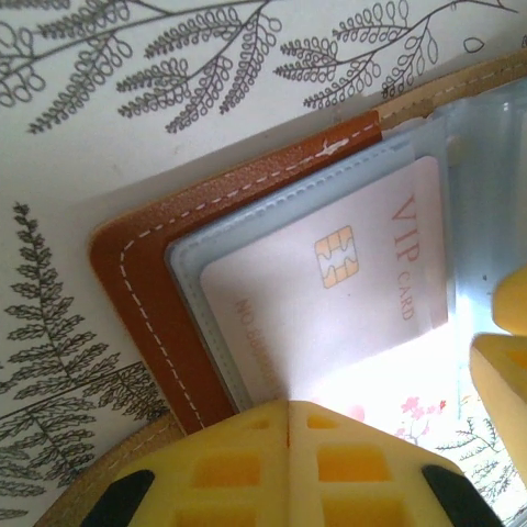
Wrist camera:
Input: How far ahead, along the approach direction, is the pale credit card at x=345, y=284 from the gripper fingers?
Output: 0.4 inches.
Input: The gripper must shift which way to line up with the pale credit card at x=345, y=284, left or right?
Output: Right.
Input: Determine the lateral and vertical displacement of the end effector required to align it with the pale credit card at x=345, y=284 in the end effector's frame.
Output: 0.5 inches to the right, 1.1 inches up.
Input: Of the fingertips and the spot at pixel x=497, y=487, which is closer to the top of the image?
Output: The fingertips.
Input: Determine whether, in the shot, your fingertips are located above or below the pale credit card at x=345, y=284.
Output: Below.
